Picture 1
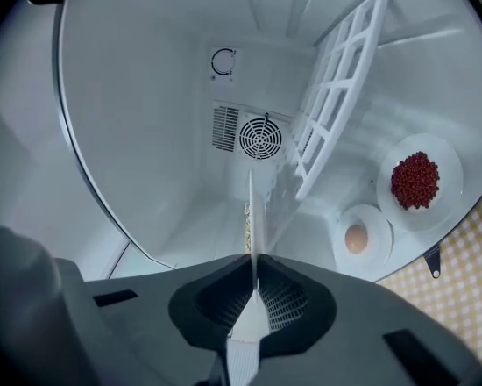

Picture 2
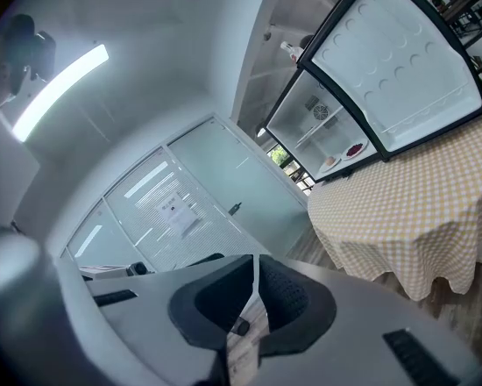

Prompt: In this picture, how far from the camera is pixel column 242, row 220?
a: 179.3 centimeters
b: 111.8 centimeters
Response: a: 179.3 centimeters

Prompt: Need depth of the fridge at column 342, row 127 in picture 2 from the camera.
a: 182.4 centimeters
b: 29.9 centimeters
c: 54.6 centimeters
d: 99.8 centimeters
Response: c: 54.6 centimeters

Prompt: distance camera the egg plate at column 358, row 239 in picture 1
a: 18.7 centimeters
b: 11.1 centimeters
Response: a: 18.7 centimeters

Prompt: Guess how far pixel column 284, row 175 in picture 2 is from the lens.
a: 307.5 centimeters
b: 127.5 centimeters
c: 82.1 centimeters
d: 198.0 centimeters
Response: d: 198.0 centimeters

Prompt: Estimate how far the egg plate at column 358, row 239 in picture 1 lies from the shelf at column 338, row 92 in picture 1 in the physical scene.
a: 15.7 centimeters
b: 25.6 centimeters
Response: b: 25.6 centimeters

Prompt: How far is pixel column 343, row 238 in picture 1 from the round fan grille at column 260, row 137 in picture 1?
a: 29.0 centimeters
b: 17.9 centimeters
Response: a: 29.0 centimeters

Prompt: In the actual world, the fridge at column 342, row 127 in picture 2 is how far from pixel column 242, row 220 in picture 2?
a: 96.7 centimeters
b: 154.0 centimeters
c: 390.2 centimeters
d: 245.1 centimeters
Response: b: 154.0 centimeters

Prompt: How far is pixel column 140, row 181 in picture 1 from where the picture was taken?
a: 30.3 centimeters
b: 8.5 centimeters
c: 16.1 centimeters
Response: c: 16.1 centimeters

